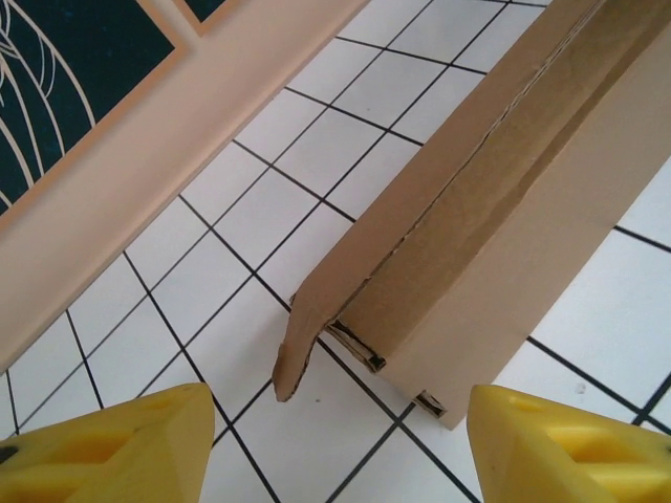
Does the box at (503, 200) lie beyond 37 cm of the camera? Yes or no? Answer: no
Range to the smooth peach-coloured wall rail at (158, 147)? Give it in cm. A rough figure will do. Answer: about 53 cm
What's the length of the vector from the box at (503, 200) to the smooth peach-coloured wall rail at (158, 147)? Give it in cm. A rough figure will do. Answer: about 48 cm
